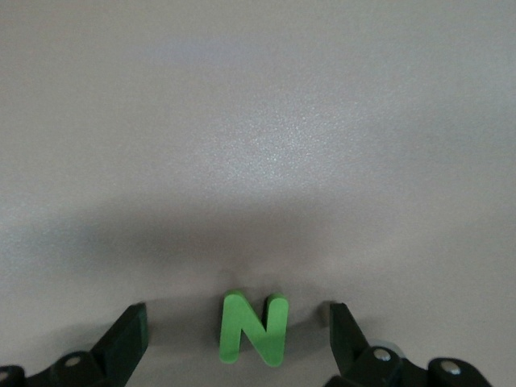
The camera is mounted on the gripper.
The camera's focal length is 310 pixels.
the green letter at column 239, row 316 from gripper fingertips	21 mm
